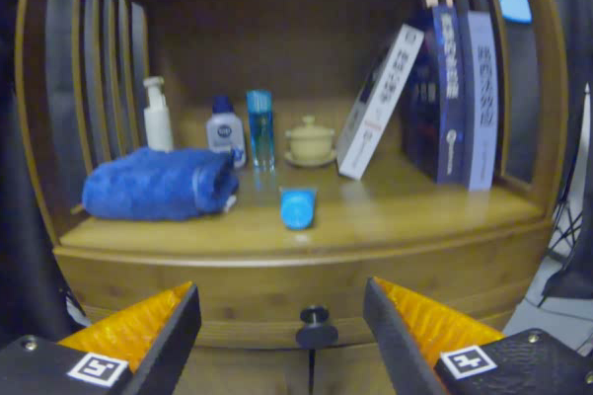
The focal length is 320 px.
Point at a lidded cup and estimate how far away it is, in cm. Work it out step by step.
Pixel: (311, 142)
Endpoints: (286, 140), (333, 142)
Span in the image = √((333 − 286)² + (142 − 140)²) = 47 px
Real span ≈ 7.5 cm
Distance from the camera = focal length × real span / span in the image = 320 × 7.5 / 47 = 51.1 cm
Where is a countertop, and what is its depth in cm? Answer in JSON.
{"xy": [404, 211], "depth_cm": 32.9}
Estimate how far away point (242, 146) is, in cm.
53.3
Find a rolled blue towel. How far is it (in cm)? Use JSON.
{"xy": [157, 184], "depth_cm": 32.0}
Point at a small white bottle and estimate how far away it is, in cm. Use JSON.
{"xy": [226, 130], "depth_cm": 52.2}
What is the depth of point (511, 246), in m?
0.262
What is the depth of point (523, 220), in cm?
26.9
